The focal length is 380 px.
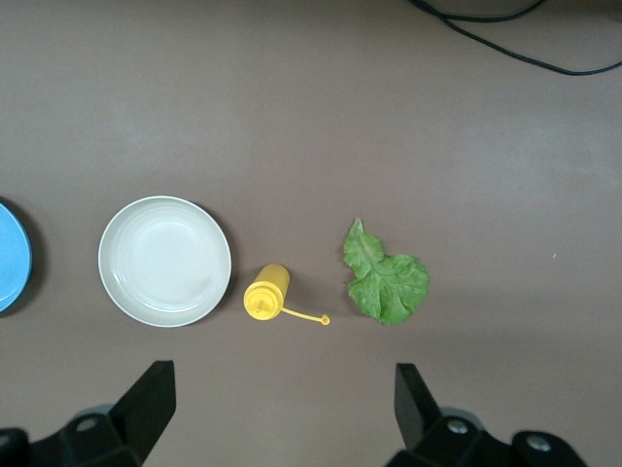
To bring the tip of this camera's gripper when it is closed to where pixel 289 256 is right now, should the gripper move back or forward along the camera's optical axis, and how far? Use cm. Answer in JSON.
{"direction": "forward", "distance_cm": 42.2}

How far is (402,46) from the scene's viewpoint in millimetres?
551

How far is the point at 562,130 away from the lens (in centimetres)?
56.5

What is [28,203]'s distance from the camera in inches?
22.59

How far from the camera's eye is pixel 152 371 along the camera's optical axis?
137 millimetres

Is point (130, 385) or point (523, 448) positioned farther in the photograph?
point (130, 385)

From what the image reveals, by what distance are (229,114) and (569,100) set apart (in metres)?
0.510

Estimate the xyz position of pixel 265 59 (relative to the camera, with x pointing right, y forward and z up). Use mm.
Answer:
(-70, 551, 258)

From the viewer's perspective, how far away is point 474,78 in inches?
21.90

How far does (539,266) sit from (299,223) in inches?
15.10

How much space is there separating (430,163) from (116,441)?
54.7 cm

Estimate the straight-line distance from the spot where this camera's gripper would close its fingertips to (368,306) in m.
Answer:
0.413

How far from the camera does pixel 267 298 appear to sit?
0.431m

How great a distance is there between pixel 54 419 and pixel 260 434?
0.339 m

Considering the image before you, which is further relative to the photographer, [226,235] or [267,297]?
[226,235]

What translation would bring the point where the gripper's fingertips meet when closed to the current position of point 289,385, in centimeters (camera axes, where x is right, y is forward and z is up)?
(-2.9, 44.4, -18.4)

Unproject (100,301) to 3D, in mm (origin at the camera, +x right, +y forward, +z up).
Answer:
(-337, 591, -104)

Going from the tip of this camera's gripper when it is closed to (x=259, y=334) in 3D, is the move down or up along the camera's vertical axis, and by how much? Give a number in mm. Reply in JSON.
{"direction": "down", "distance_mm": 98}

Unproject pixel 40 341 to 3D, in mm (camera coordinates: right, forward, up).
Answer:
(-438, 598, -170)

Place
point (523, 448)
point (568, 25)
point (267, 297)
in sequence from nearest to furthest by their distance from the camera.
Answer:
point (523, 448)
point (267, 297)
point (568, 25)

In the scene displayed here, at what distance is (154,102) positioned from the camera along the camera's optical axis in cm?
55.8

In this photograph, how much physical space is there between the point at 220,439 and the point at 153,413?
57.0cm

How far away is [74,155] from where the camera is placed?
56.6cm

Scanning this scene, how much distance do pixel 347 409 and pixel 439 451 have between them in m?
0.568

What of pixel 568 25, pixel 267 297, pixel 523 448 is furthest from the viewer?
pixel 568 25

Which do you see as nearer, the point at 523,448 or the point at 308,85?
the point at 523,448

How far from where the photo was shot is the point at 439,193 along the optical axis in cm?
57.5
